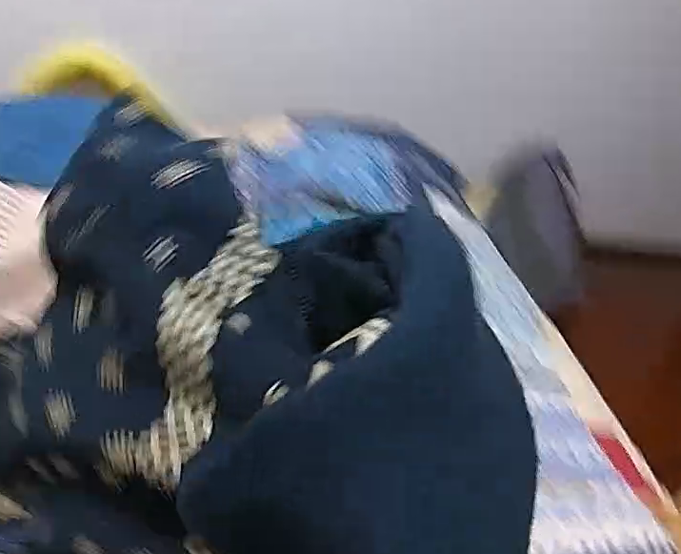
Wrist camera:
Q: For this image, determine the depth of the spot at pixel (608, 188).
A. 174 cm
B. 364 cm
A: A
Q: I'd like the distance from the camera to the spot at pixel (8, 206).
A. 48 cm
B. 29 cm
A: A
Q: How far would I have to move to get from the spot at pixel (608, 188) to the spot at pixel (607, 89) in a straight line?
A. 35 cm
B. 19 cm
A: A
